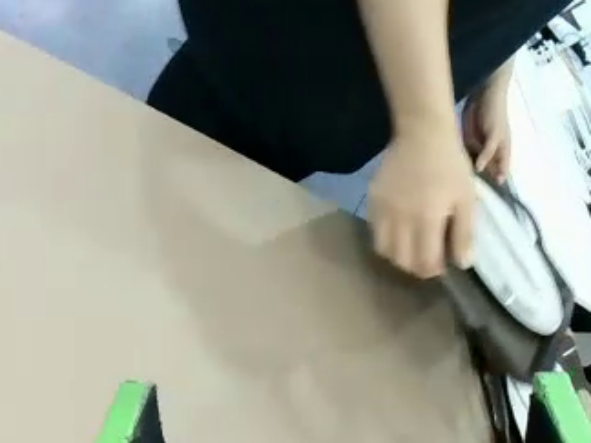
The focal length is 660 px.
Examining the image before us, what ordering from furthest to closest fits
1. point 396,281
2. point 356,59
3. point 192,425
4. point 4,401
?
point 396,281
point 356,59
point 192,425
point 4,401

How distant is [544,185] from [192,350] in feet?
4.097

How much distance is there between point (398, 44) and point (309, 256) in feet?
0.889

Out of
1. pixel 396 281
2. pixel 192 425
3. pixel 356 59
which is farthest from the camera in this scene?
pixel 396 281

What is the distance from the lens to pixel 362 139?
0.728 meters

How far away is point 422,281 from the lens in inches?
33.50

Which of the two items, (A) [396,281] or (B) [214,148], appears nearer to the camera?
(B) [214,148]

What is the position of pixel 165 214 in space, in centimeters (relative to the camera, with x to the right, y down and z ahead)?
(-11.4, -0.6, 56.9)

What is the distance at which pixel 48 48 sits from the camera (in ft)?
5.325

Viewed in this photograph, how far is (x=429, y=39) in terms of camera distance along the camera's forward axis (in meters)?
0.499

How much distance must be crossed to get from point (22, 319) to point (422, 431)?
1.527 ft

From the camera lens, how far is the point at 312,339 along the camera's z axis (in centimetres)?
64.0

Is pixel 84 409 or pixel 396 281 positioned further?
pixel 396 281

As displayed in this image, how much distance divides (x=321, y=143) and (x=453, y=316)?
322 millimetres

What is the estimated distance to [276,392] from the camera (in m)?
0.572

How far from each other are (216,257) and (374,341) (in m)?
0.225

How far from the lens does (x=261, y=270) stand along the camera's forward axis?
0.630 meters

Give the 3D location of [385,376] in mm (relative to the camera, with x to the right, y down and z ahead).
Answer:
(97, 169, 703)

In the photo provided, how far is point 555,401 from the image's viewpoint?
0.121 meters

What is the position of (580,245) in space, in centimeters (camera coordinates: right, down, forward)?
(72.9, 6.3, 158.7)

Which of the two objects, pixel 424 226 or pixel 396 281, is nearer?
pixel 424 226

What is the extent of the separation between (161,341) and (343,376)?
22.0 cm

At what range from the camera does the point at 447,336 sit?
0.841m
